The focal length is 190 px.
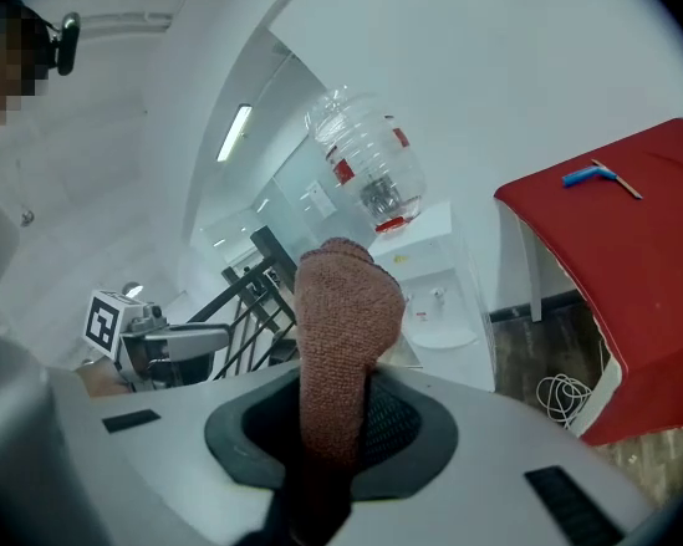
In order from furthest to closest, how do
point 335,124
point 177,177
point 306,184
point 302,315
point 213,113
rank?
point 306,184, point 177,177, point 213,113, point 335,124, point 302,315

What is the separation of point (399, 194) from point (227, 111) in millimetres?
1558

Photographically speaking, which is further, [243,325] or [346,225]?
[346,225]

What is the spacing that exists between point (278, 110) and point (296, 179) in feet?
4.184

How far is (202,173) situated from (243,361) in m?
2.548

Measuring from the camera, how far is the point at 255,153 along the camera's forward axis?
3.103 m

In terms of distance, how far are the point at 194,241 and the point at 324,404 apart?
4279 mm

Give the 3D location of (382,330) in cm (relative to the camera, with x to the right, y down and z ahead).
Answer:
(1.9, 2.7, 8.5)

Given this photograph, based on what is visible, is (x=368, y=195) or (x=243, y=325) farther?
(x=243, y=325)

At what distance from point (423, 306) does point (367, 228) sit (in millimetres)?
2702

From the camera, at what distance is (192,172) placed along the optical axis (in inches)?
53.25

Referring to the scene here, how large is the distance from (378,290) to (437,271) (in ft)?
1.474

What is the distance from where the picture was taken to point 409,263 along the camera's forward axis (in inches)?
19.50

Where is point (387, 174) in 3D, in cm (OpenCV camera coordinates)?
(11.9, -25.0, 44.1)

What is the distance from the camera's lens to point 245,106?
1798 mm

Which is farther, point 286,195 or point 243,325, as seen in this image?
point 286,195

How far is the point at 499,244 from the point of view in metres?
0.734

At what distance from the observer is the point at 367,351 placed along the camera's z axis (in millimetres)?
80

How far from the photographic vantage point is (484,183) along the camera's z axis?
0.633 meters

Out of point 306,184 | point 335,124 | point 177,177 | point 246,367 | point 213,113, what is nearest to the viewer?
point 335,124

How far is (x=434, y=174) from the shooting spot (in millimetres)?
712

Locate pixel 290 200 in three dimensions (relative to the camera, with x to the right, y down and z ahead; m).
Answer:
(-1.021, -1.455, 3.554)

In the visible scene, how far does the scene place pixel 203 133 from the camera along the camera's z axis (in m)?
1.045
